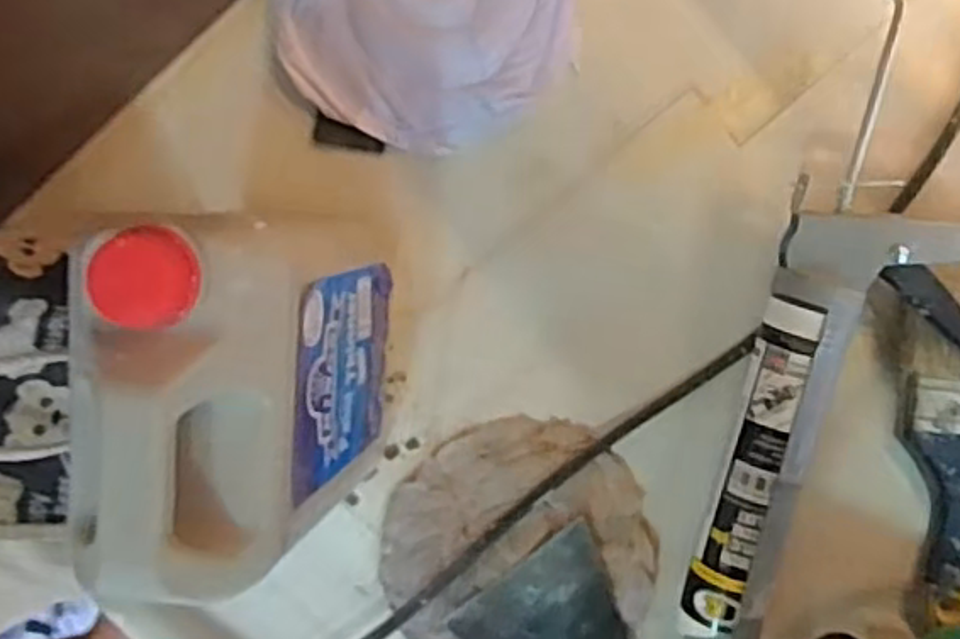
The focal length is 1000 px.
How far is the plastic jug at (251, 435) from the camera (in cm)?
53.9
